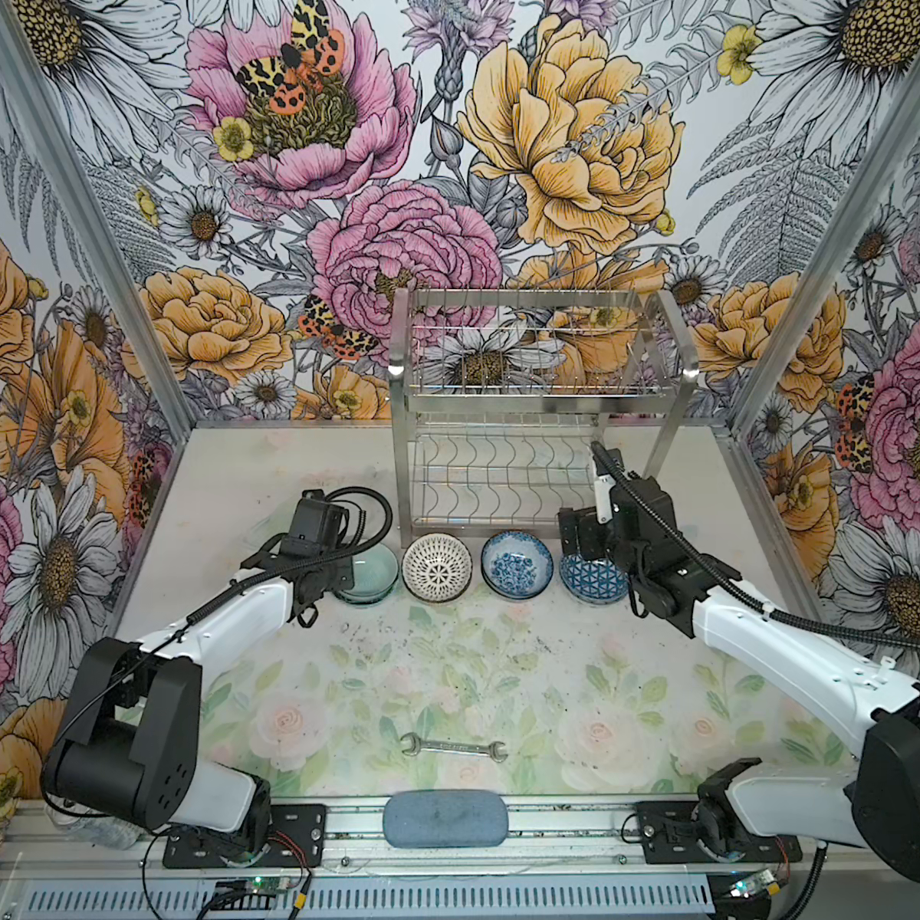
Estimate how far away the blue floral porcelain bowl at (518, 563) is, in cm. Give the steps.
Opposite edges: (492, 537), (544, 589)
True size ≈ 11.7 cm
Size in the image = sqrt((544 - 492)^2 + (589 - 537)^2) = 74 px
Focal length ≈ 580 px
Depth = focal length * true size / size in the image = 580 * 11.7 / 74 = 91.7 cm
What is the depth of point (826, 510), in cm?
101.5
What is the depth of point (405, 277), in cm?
101.0
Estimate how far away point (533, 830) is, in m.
0.770
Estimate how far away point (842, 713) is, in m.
0.466
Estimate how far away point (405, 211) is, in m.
0.926
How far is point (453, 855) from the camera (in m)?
0.738
